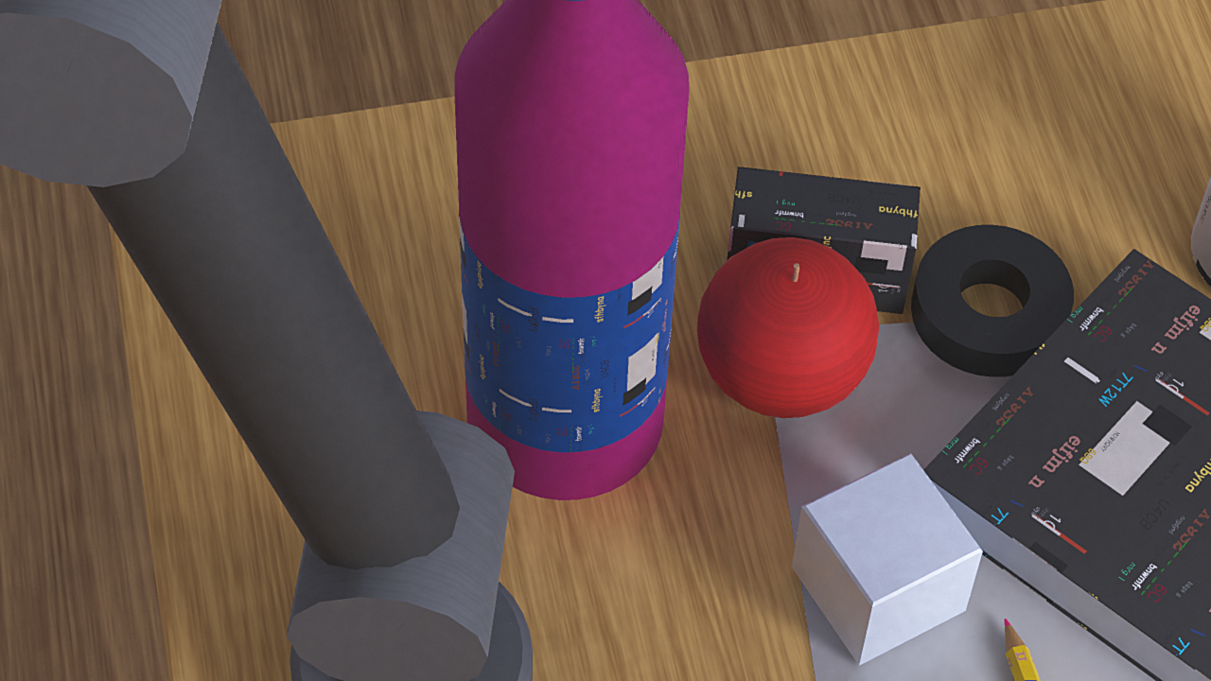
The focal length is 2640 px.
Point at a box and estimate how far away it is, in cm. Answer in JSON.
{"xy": [833, 222], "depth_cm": 117.7}
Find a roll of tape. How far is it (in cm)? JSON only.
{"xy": [1001, 267], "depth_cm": 121.1}
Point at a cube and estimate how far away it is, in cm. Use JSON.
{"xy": [885, 558], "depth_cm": 107.9}
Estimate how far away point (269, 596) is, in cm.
112.5
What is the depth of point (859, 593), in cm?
107.4
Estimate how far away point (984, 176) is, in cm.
126.0
